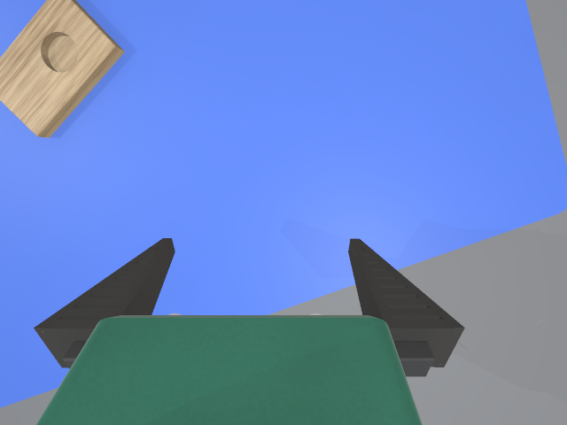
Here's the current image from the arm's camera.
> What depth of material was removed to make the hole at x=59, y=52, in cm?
0.5
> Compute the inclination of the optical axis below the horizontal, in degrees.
81
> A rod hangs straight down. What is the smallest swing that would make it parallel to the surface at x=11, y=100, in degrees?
90
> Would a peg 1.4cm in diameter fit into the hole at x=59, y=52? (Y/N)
Y
